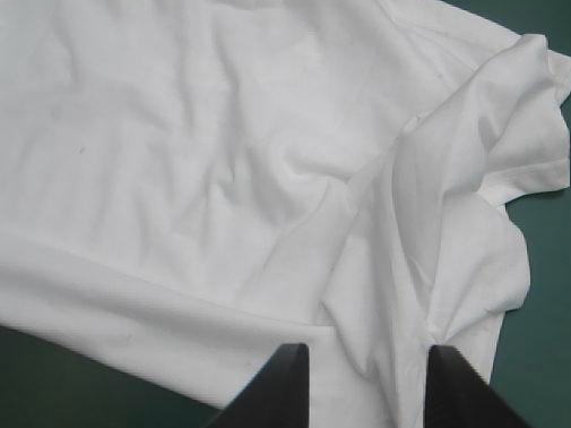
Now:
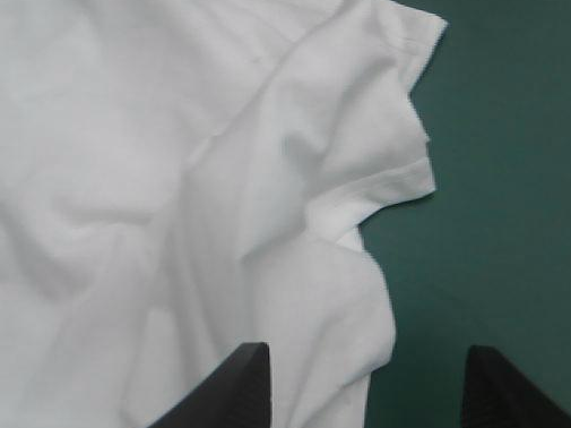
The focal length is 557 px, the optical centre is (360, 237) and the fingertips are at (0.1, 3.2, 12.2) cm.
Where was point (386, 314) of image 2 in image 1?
[524, 267]
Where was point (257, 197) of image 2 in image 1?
[459, 153]
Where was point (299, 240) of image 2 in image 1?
[471, 197]
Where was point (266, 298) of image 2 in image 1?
[445, 232]
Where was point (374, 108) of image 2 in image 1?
[535, 114]
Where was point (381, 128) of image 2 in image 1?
[538, 130]
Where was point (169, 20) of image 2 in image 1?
[376, 41]
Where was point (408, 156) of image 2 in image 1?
[555, 154]
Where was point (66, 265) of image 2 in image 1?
[291, 198]
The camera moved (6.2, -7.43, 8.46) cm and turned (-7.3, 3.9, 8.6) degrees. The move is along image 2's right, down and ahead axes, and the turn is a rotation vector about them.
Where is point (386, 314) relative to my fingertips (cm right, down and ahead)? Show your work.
In image 1: (524, 267)
Lens distortion: small
Corrected for the turn = (524, 267) rotated by (7.3, -3.9, -8.6) degrees = (481, 175)
Parallax in y = 175 − 314 = -139 px
Pixels from centre = 175 − 237 = -62 px
Depth = (focal length × move down − pixels from centre × move ahead) / parallax = (557 × (-7.43) − (-62) × 8.46) / (-139) = (-4138.51 − (-524.52)) / (-139) = -3613.99 / (-139) = 26.0 cm
Right of the camera = (x − centre x) × depth / focal length = (386 − 360) × 26.0 / 557 = 1.2 cm
Down from the camera = (y − centre y) × depth / focal length = (314 − 237) × 26.0 / 557 = 3.6 cm
From the fingertips = (right, down, depth) − fingertips = (1.2, 3.6, 26.0) − (0.1, 3.2, 12.2) = (1.1, 0.4, 13.8) cm
Between the fingers? no
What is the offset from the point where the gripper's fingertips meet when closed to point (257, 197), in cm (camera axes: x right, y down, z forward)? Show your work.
In image 1: (459, 153)
Lens distortion: small
Corrected for the turn = (459, 153) rotated by (7.3, -3.9, -8.6) degrees = (403, 68)
Parallax in x = 403 − 257 = 146 px
Pixels from centre = 403 − 360 = 43 px
Depth = (focal length × move right − pixels from centre × move ahead) / parallax = (557 × 6.2 − 43 × 8.46) / 146 = (3453.4 − 363.78) / 146 = 3089.62 / 146 = 21.2 cm
Right of the camera = (x − centre x) × depth / focal length = (257 − 360) × 21.2 / 557 = -3.9 cm
Down from the camera = (y − centre y) × depth / focal length = (197 − 237) × 21.2 / 557 = -1.5 cm
From the fingertips = (right, down, depth) − fingertips = (-3.9, -1.5, 21.2) − (0.1, 3.2, 12.2) = (-4.0, -4.7, 9.0) cm
Between the fingers? no
